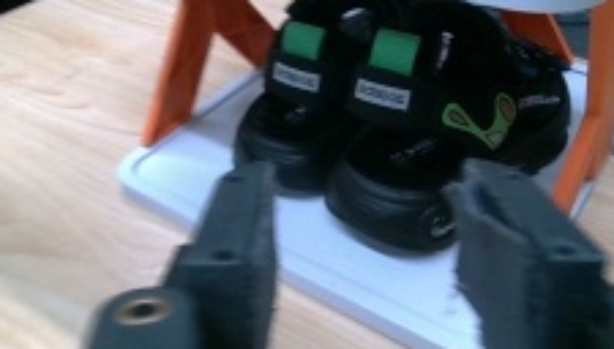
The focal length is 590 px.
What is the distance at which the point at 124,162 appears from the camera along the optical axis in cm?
35.8

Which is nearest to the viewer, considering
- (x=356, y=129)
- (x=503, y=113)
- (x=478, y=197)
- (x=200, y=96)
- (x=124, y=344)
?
(x=124, y=344)

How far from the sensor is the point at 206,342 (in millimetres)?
77

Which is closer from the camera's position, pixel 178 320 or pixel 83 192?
pixel 178 320

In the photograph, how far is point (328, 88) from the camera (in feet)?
0.98

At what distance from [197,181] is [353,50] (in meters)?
0.12

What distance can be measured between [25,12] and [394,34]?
17.22 inches

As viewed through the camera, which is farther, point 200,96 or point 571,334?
point 200,96

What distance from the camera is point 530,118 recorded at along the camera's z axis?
1.040 ft

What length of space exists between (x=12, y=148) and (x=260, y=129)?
185mm

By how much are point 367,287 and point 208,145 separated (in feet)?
0.48

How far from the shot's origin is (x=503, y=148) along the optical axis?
11.96 inches

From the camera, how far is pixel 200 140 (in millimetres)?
373

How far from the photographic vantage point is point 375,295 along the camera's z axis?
270 mm

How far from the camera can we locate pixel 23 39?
1.717ft

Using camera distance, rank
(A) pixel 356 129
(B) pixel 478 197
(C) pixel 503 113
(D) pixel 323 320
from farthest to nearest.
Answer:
(A) pixel 356 129 > (C) pixel 503 113 > (D) pixel 323 320 > (B) pixel 478 197

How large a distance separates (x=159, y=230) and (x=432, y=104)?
0.532 feet

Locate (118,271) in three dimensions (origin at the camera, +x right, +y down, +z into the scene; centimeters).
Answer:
(-9.6, 5.0, 30.7)

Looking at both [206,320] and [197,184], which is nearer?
[206,320]

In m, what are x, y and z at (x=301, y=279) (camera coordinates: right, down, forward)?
(-0.002, 0.050, 0.285)

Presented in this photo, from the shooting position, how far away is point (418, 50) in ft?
0.88

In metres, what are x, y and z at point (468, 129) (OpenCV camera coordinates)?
(0.078, -0.022, 0.284)
